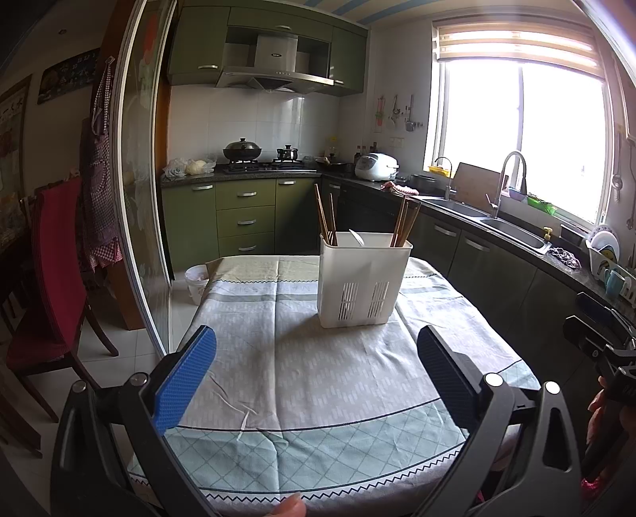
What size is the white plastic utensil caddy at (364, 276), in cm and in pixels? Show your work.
Real size ~ 16.2 cm
Endpoints: (362, 324), (366, 233)
Size in pixels = sqrt((366 - 362)**2 + (324 - 233)**2) = 91 px
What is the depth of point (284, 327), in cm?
41.4
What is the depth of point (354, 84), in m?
1.844
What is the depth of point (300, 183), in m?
1.895
